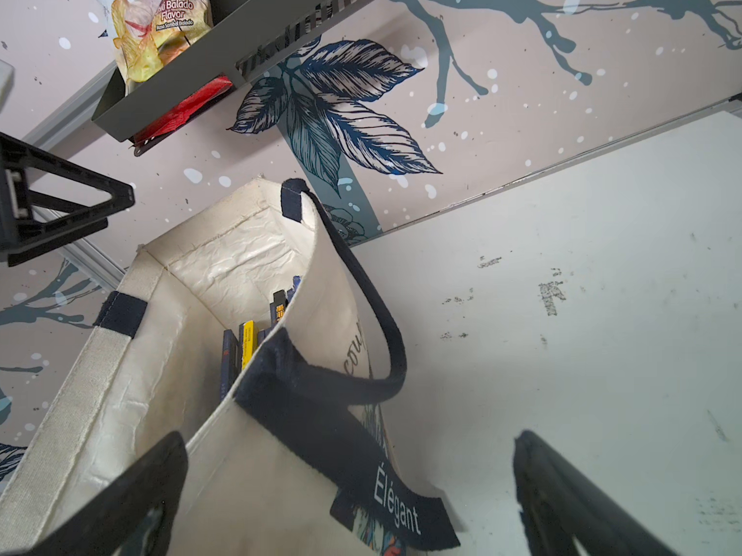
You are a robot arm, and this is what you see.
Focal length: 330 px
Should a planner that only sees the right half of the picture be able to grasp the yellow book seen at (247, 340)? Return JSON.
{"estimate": "no"}

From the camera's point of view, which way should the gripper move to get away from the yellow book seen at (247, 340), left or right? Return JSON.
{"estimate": "right"}

